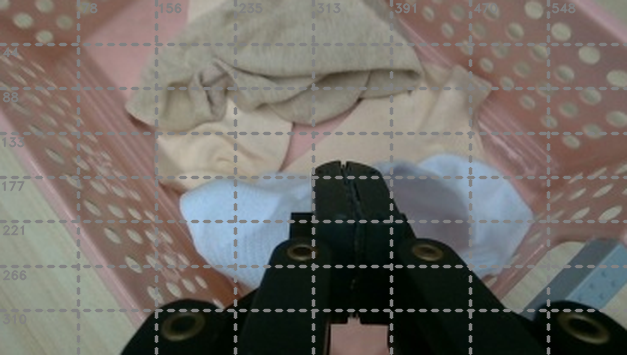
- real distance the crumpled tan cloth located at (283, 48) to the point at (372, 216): 15.5 centimeters
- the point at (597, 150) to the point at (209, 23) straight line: 22.5 centimeters
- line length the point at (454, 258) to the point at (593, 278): 8.8 centimeters
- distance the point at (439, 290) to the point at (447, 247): 1.5 centimeters
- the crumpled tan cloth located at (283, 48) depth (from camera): 21.0 centimeters
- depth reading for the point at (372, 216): 8.2 centimeters
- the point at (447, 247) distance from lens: 7.5 centimeters
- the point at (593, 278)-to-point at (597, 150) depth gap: 5.9 centimeters
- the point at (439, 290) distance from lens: 6.2 centimeters
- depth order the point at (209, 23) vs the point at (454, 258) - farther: The point at (209, 23)
